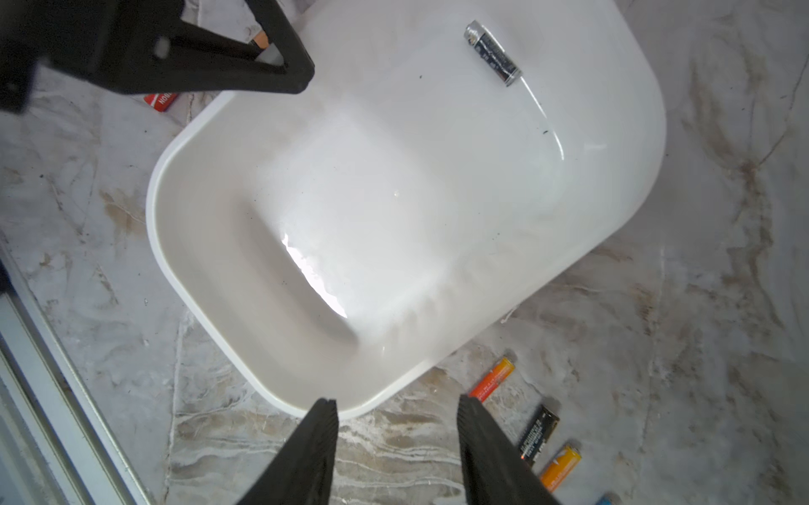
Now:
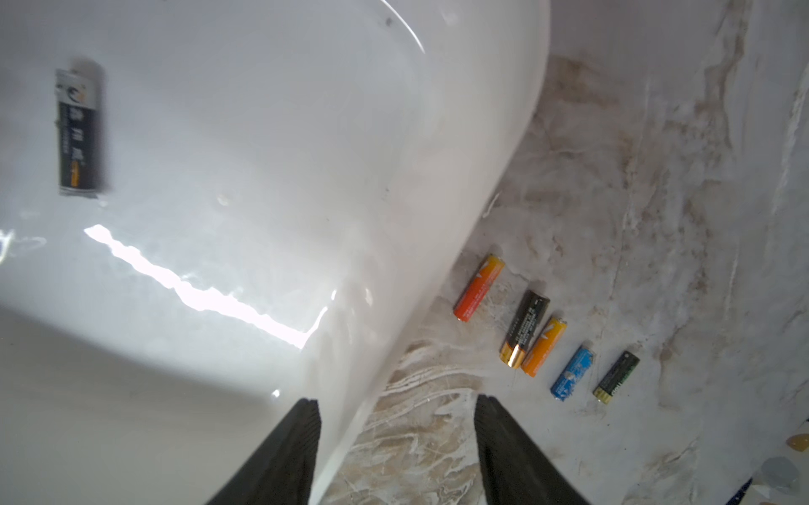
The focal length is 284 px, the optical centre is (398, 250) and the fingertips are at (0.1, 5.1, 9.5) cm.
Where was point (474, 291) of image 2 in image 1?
[484, 383]
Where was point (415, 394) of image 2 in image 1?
[418, 470]
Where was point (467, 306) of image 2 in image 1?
[476, 393]
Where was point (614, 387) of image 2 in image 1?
out of view
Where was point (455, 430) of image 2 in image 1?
out of view
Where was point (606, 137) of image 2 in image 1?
[622, 285]
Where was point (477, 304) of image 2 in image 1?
[486, 396]
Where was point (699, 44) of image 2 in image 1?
[715, 227]
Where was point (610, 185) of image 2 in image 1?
[629, 328]
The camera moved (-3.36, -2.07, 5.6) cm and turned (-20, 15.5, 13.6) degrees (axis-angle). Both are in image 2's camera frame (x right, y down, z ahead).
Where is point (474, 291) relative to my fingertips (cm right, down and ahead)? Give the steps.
Match in image 1: (484, 383)
Lens distortion: small
Corrected for the turn = (484, 383) rotated by (20, -15.5, -13.6) degrees = (415, 260)
Disparity in x = 415 - 474 = -59 px
Pixels from centre = 415 - 398 = 17 px
Depth = (focal length * move right - pixels from centre * move ahead) / disparity = (284 * (-3.36) - 17 * 5.6) / (-59) = (-954.24 - 95.2) / (-59) = -1049.44 / (-59) = 17.8 cm
Right of the camera ~ 4.7 cm
Down from the camera ~ 2.3 cm
Offset = (right, down, depth) - fingertips = (4.7, 2.3, 17.8) - (0.1, 5.1, 9.5) = (4.6, -2.8, 8.3) cm
Would the fingertips close on that exact spot? no
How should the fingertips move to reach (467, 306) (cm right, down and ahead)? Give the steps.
Match in image 1: (476, 393)
Lens distortion: small
Corrected for the turn = (476, 393) rotated by (20, -15.5, -13.6) degrees = (410, 270)
Disparity in x = 410 - 467 = -57 px
Pixels from centre = 410 - 398 = 12 px
Depth = (focal length * move right - pixels from centre * move ahead) / disparity = (284 * (-3.36) - 12 * 5.6) / (-57) = (-954.24 - 67.2) / (-57) = -1021.44 / (-57) = 17.9 cm
Right of the camera ~ 4.3 cm
Down from the camera ~ 3.2 cm
Offset = (right, down, depth) - fingertips = (4.3, 3.2, 17.9) - (0.1, 5.1, 9.5) = (4.2, -1.9, 8.4) cm
Would the fingertips close on that exact spot? no
